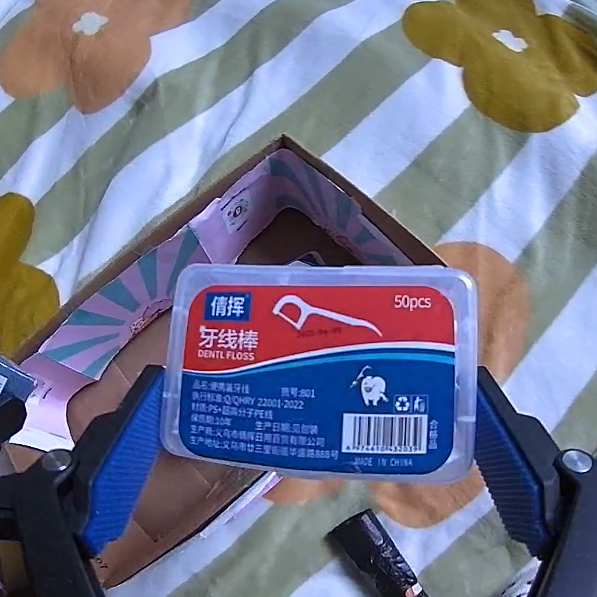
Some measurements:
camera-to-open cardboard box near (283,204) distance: 38.5 cm
